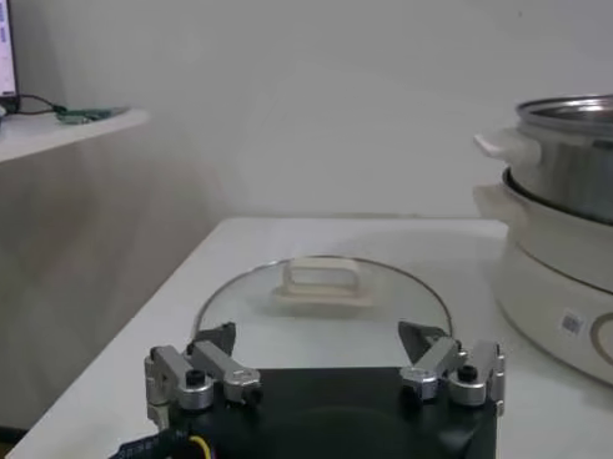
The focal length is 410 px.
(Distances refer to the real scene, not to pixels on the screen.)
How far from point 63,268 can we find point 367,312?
77.8 centimetres

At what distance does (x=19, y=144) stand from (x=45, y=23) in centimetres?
45.3

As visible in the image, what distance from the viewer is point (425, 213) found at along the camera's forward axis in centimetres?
74.8

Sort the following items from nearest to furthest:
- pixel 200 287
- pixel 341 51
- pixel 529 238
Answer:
pixel 529 238 → pixel 200 287 → pixel 341 51

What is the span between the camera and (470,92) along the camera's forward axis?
662mm

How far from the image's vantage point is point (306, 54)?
67.8 centimetres

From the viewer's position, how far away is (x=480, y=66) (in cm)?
64.5

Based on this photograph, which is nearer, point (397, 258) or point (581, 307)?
point (581, 307)

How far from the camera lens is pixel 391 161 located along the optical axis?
0.723 m

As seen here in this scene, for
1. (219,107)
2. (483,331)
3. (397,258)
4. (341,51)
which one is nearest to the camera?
(483,331)

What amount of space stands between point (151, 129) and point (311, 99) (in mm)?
309

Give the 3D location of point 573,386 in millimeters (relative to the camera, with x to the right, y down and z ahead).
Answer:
(234, 137, 361)

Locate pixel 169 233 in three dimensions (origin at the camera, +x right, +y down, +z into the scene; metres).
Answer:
(-0.287, 0.009, 0.848)

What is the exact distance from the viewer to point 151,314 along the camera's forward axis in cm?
48.7

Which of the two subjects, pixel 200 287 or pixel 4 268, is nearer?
pixel 200 287

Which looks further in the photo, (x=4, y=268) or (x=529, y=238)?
(x=4, y=268)

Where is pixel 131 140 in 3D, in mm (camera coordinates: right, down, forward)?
(-337, -172, 782)

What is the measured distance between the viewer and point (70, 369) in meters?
1.055

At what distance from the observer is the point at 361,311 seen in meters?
0.476

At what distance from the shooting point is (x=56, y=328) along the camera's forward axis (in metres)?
1.005

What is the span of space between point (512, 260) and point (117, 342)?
1.404 ft

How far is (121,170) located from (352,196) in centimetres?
46.0

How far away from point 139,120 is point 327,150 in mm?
315
